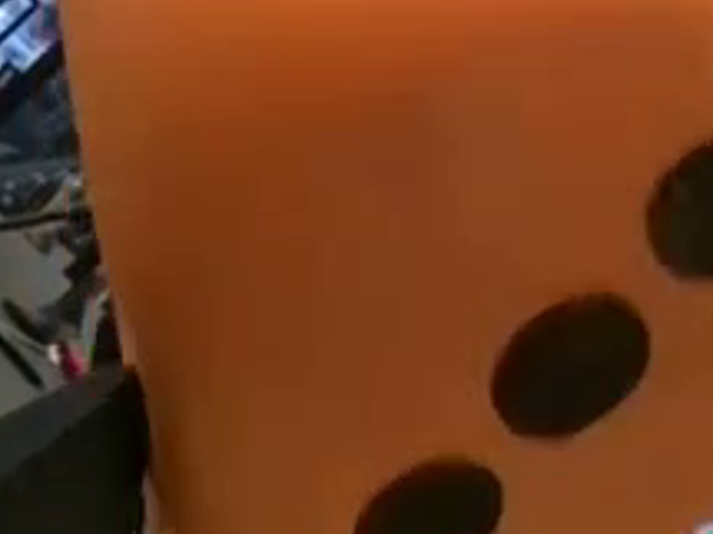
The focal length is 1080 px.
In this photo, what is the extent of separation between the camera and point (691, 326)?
3.93 inches

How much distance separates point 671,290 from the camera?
9.7 centimetres

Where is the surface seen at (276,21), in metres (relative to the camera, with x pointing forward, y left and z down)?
(0.083, 0.006, -0.019)

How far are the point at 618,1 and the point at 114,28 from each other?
0.137ft

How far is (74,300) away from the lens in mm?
1290

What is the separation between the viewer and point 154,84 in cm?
8.7

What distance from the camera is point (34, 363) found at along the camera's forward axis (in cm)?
109.6

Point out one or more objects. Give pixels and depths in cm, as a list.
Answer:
- die (482,170): 8.7 cm

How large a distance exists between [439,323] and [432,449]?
0.014 m

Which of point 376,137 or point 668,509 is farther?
point 668,509

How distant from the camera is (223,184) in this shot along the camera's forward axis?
0.087m

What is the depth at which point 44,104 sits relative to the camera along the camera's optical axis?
0.881m

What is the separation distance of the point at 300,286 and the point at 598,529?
4.4 centimetres

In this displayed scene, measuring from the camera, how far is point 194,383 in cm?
9.8

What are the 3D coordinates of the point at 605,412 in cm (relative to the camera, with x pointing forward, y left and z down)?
(10.4, -2.4, 1.4)

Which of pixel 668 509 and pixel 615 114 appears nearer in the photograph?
pixel 615 114

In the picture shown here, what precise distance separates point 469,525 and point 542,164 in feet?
0.129
